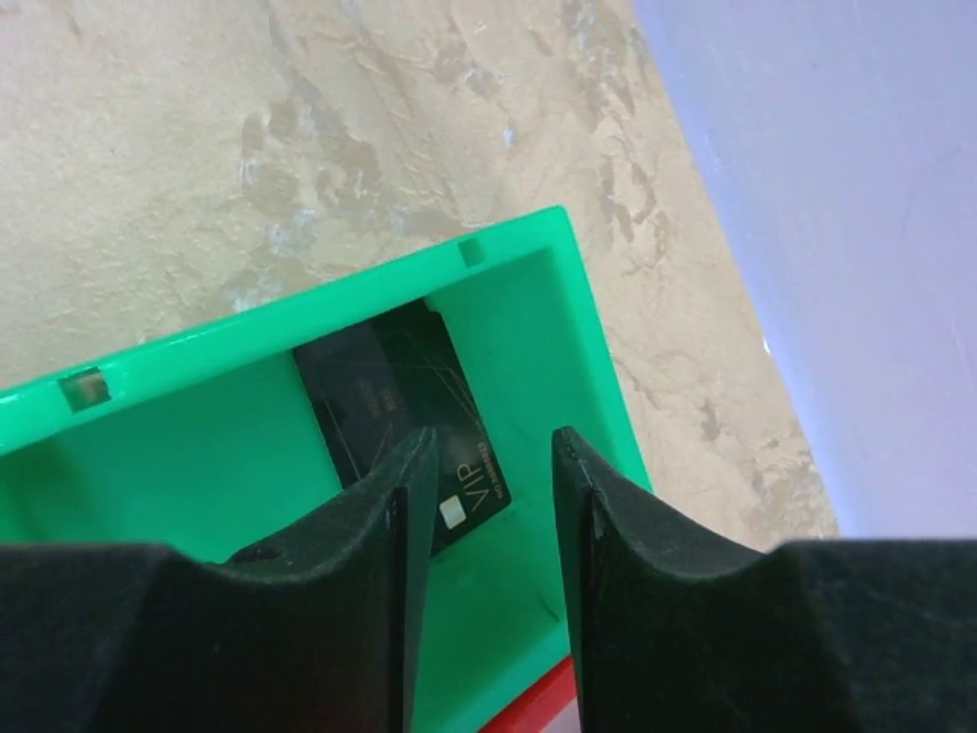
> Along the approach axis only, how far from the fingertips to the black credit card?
0.050 m or so.
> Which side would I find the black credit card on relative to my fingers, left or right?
Left, as far as I can tell.
